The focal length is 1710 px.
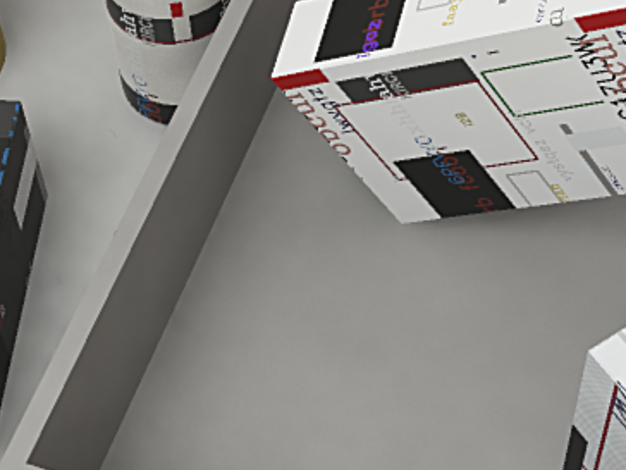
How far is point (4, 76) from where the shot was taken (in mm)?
715

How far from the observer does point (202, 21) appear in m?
0.642

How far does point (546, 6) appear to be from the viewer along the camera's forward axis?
0.546m

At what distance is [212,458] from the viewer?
2.013 ft

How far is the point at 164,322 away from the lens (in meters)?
0.640

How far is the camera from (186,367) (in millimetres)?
634

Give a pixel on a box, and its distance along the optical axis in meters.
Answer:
[589,68], 0.555 meters
